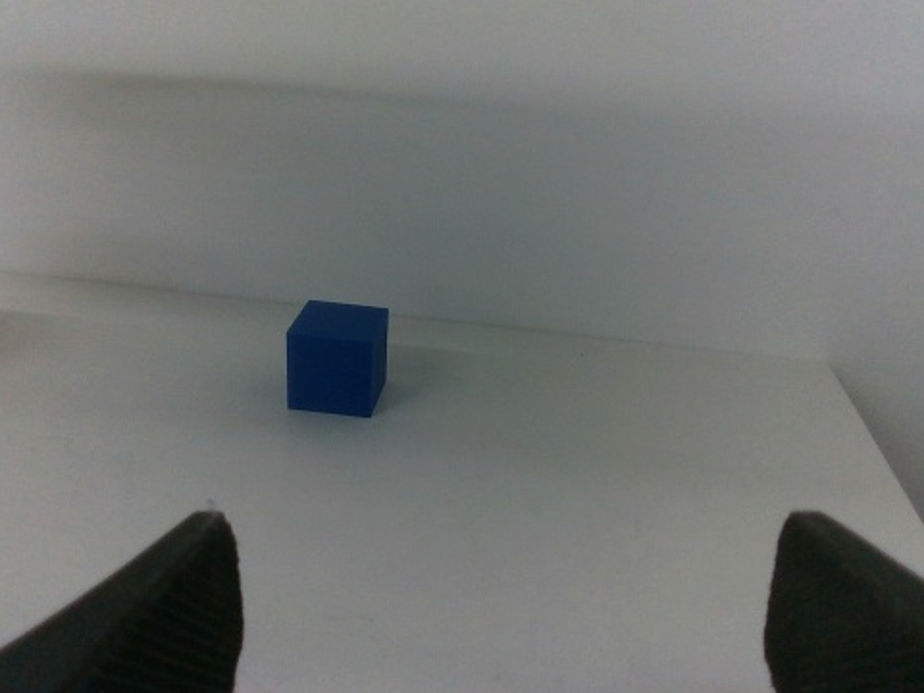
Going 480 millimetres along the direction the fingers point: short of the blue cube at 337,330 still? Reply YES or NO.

NO

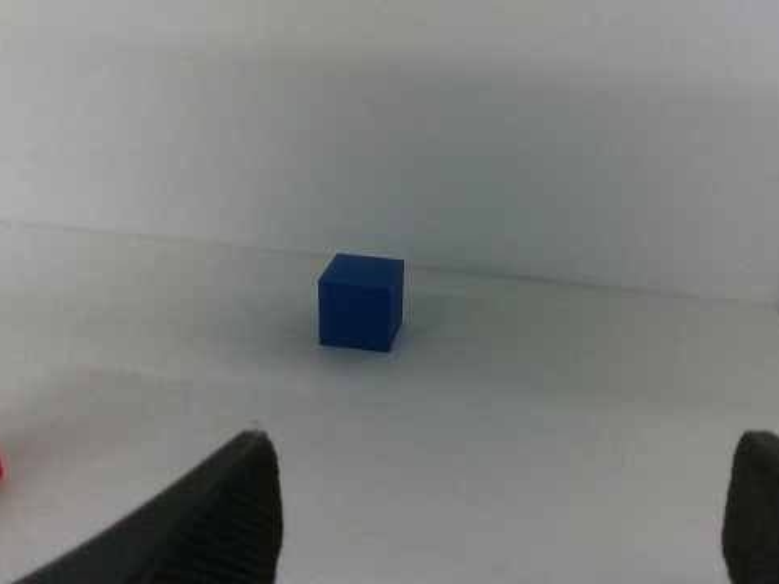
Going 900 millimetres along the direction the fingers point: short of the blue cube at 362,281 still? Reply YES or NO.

NO

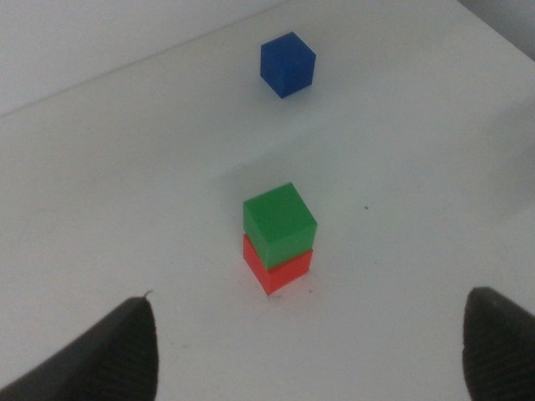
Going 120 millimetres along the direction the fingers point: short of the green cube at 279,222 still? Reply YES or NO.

YES

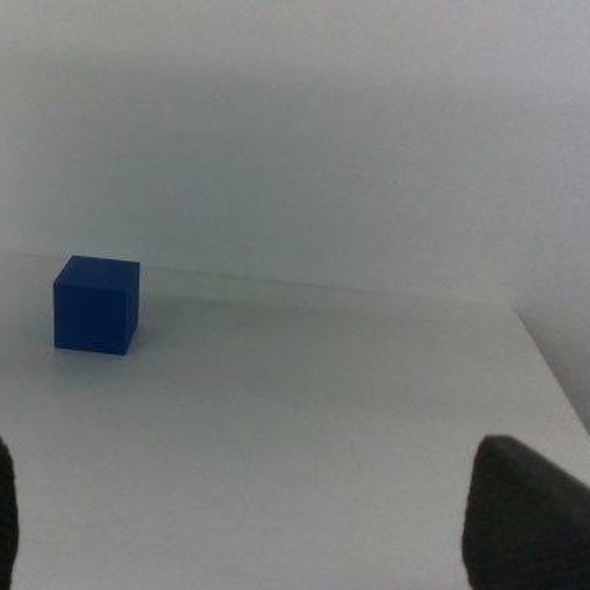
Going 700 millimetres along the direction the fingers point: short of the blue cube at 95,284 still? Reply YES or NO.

NO

